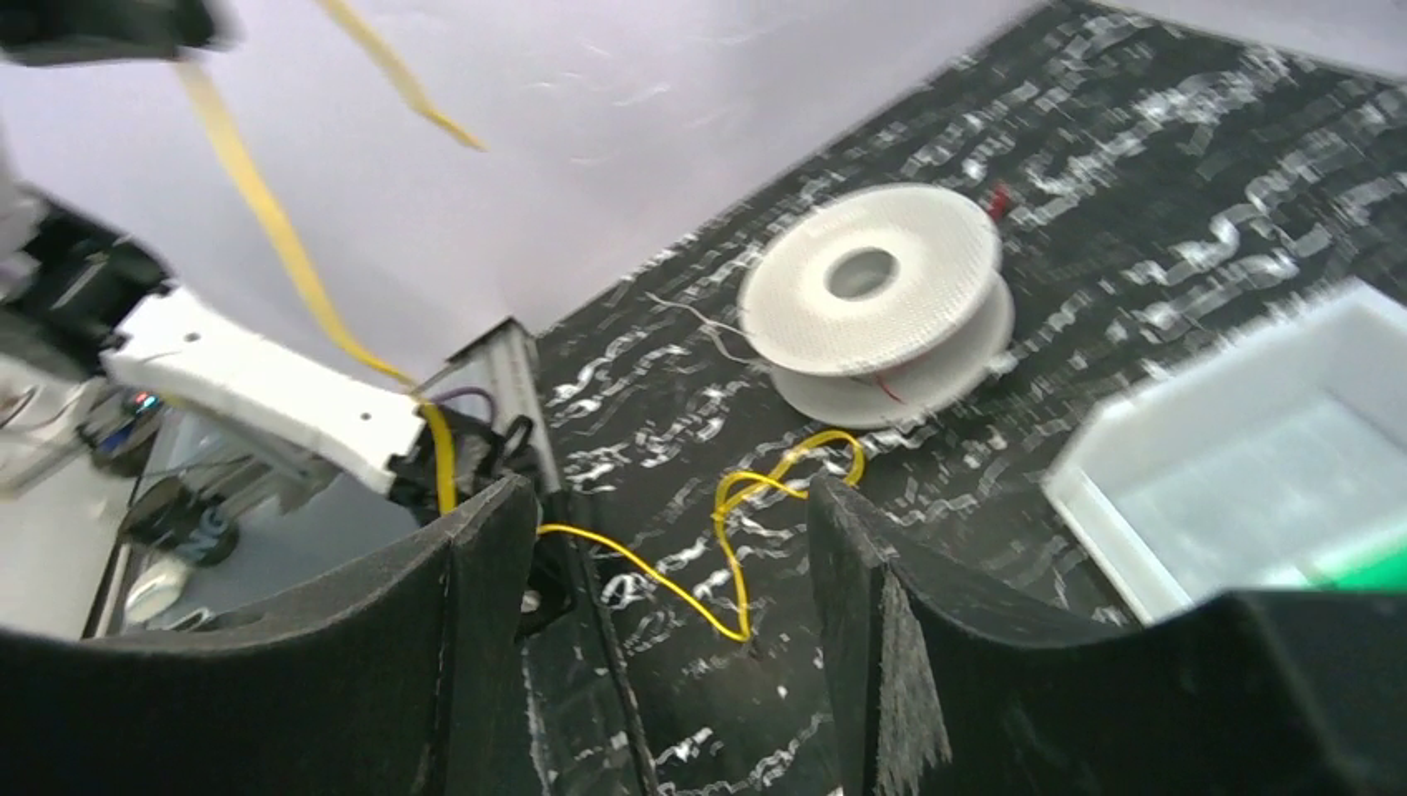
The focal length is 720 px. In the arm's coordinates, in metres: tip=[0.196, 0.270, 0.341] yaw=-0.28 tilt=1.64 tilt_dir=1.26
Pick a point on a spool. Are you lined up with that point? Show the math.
Spool: pixel (876, 314)
Where the gripper would land if lowered vertically: below the picture
Error right in the picture ≈ 0.035 m
Error up in the picture ≈ 0.314 m
Picture right, in the arm's axes = (cos(yaw), sin(yaw)) = (cos(-0.28), sin(-0.28)) = (0.961, -0.276)
Picture up, in the arm's axes = (-sin(yaw), cos(yaw)) = (0.276, 0.961)
Move = error right × picture right + error up × picture up = 0.035 × (0.961, -0.276) + 0.314 × (0.276, 0.961) = (0.120, 0.292) m
New position = tip + move = (0.196, 0.270) + (0.120, 0.292) = (0.316, 0.562) m
Distance to move = √(0.120² + 0.292²) = 0.316 m
Lined up (within 0.02 m)? 0.316 ≥ 0.02, so no
